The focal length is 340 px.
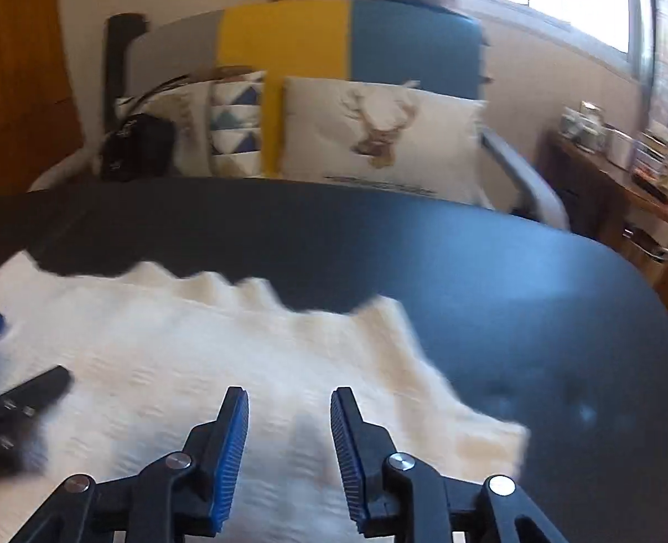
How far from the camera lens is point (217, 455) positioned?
0.073m

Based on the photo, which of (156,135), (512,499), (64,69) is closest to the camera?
(512,499)

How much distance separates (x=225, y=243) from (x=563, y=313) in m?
0.328

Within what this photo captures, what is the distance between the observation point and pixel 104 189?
0.422 meters

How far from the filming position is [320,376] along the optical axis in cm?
20.1

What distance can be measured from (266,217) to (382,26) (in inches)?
32.20

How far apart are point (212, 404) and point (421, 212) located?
29.9 cm

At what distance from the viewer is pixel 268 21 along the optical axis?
31.42 inches

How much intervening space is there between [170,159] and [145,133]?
0.119 metres

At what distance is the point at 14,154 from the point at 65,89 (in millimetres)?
431

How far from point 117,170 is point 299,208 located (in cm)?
72.9

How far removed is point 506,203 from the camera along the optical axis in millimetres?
1265

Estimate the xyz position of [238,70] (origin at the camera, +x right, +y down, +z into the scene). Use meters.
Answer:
(-0.238, -0.557, 0.789)

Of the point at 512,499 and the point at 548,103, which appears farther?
the point at 548,103

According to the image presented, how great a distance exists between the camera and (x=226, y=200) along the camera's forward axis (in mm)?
378

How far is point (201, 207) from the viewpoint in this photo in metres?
0.367

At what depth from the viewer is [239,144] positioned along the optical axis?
853 mm

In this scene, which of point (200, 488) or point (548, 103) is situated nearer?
point (200, 488)

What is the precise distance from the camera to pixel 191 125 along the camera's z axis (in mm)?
821

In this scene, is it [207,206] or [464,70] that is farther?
[464,70]

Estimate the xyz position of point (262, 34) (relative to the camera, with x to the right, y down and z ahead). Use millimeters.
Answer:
(-180, -708, 814)

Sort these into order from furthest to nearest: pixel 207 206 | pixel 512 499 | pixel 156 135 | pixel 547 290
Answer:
pixel 156 135 > pixel 207 206 > pixel 547 290 > pixel 512 499

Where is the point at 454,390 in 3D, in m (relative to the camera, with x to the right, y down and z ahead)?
(0.079, 0.073, 0.199)
